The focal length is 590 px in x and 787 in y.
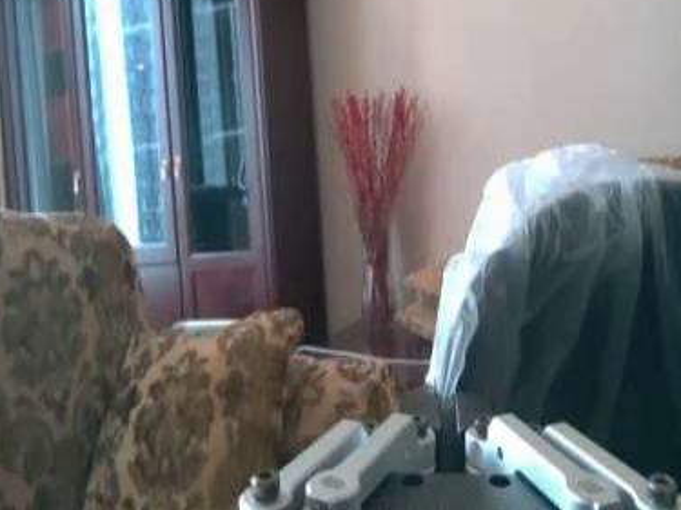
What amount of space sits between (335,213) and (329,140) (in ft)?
0.856

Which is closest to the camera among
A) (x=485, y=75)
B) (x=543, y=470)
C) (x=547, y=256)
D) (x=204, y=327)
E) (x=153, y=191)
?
(x=543, y=470)

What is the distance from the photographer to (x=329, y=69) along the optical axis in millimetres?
2795

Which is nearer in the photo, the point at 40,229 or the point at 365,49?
the point at 40,229

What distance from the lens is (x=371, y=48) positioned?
2688 mm

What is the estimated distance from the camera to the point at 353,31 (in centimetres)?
272.2

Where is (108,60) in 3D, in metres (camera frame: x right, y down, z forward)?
(-1.085, -0.694, 2.880)

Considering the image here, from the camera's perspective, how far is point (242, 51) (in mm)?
2487

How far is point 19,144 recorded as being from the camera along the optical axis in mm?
3151

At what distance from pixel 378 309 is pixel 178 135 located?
1.050m

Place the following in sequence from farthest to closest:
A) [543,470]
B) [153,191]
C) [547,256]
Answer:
[153,191], [547,256], [543,470]

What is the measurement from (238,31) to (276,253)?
2.336 feet

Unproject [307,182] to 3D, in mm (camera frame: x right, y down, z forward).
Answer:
(-145, -259, 2753)

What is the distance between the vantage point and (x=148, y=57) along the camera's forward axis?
108.11 inches

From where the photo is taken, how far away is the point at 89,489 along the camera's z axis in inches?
49.77

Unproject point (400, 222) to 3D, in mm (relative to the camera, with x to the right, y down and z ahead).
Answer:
(276, -118, 2673)

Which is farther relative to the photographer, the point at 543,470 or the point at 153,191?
the point at 153,191

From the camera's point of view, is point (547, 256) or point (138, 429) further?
point (138, 429)

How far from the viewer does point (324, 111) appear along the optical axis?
2819 mm

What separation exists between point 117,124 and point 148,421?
1.901m

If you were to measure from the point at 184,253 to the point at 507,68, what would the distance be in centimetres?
153.6

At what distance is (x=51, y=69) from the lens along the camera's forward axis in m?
3.037

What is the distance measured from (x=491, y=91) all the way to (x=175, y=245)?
4.868 ft
